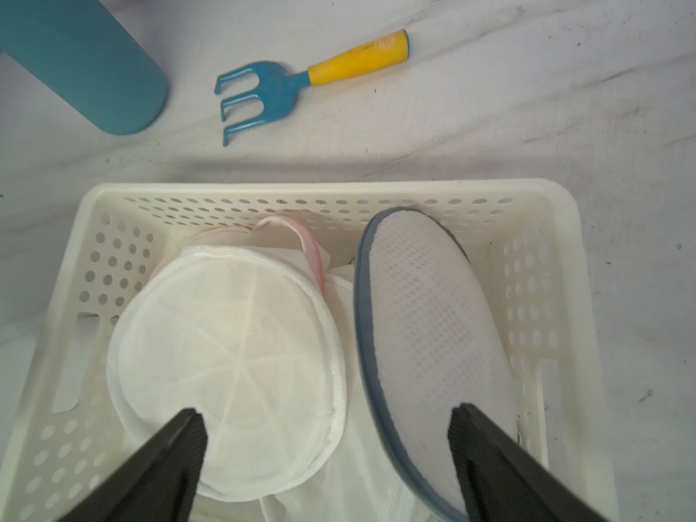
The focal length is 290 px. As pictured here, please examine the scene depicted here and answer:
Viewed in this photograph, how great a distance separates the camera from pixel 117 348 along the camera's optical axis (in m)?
0.180

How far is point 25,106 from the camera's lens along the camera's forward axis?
1.200 ft

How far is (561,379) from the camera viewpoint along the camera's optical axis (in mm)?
171

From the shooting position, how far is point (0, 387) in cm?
27.7

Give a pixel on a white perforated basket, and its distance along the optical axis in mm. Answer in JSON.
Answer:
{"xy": [318, 188], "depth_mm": 192}

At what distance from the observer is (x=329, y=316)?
0.175 meters

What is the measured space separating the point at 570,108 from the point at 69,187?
0.535 m

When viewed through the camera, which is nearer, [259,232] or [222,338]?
[222,338]

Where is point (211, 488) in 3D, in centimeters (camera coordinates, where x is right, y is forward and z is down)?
(-8.7, 18.0, 13.3)

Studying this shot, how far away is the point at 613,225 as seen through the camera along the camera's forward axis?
24.4 cm

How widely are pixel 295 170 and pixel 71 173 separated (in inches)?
11.38

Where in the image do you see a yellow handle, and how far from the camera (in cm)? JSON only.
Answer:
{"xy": [359, 59], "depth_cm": 28.4}

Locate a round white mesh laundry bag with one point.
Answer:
(228, 352)

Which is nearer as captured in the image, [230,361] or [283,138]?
[230,361]

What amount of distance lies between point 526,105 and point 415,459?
290 mm

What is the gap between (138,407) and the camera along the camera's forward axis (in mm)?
183

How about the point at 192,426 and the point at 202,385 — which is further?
the point at 202,385

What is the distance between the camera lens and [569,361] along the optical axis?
166 millimetres

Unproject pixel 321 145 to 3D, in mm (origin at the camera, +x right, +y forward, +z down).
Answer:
(-28, 290, -108)

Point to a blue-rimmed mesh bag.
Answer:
(423, 316)

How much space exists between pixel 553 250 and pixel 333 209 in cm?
13.6
